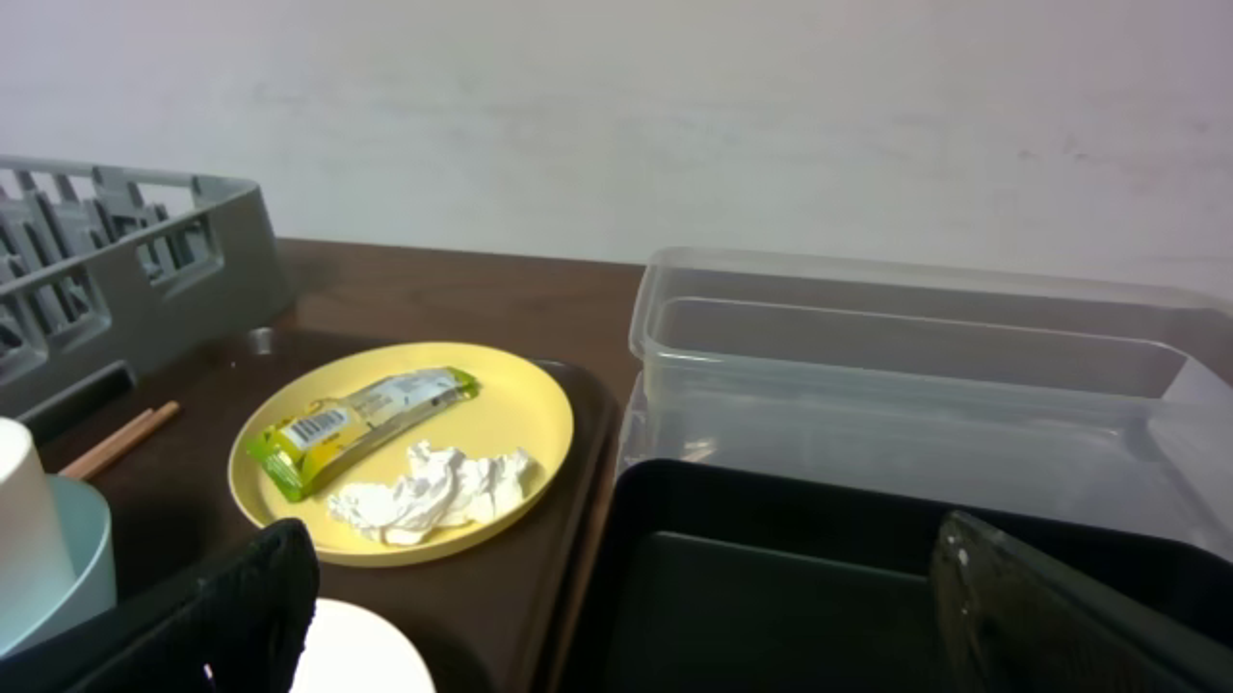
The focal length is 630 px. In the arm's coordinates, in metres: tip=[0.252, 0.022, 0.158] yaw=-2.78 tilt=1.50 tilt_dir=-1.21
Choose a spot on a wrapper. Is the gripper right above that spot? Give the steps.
Wrapper: pixel (357, 418)
Where the gripper would land: below the image
Error right in the image ≈ -0.143 m
Error up in the image ≈ 0.220 m
Image right, in the arm's axes = (cos(yaw), sin(yaw)) = (cos(-2.78), sin(-2.78)) = (-0.935, -0.354)
Image up, in the arm's axes = (-sin(yaw), cos(yaw)) = (0.354, -0.935)
Move = error right × image right + error up × image up = -0.143 × (-0.935, -0.354) + 0.220 × (0.354, -0.935) = (0.212, -0.155) m
Target = tip + move = (0.252, 0.022) + (0.212, -0.155) = (0.464, -0.133) m
Distance to move = √(0.212² + (-0.155)²) = 0.263 m
Lined up (within 0.02 m)? 0.263 ≥ 0.02, so no
